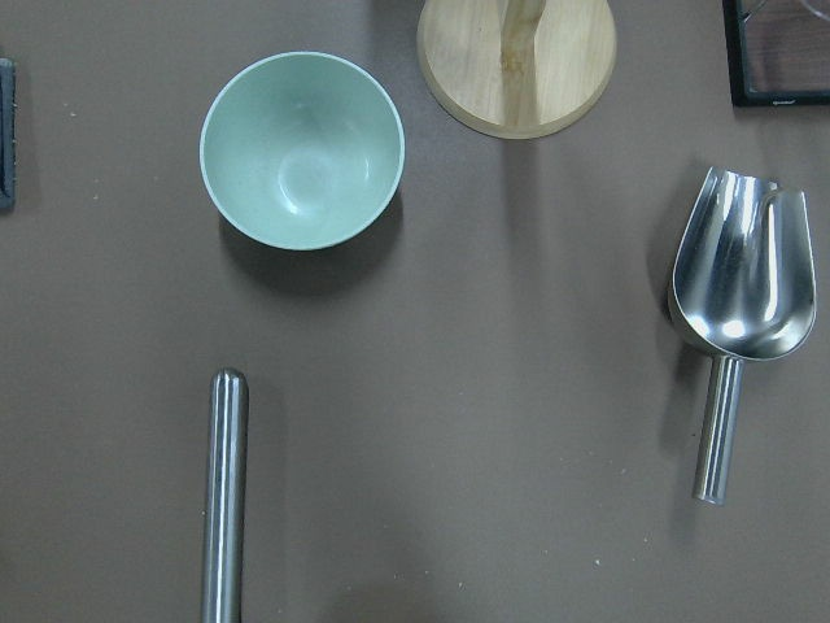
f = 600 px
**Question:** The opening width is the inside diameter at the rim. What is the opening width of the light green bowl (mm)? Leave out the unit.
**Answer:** 126

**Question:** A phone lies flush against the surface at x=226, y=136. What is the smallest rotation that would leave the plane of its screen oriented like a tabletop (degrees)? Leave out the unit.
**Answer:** 61

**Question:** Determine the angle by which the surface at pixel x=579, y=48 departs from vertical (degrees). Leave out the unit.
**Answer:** 88

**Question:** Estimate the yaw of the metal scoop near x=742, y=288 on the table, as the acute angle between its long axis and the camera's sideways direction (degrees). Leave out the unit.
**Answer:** 69

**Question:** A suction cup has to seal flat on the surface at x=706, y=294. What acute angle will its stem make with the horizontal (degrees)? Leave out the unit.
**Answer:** 80

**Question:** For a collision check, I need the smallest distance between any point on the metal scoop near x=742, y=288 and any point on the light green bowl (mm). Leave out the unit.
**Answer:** 193

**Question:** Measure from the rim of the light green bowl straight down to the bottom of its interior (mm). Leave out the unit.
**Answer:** 50

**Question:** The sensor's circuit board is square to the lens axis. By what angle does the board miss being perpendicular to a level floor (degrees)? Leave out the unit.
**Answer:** 84

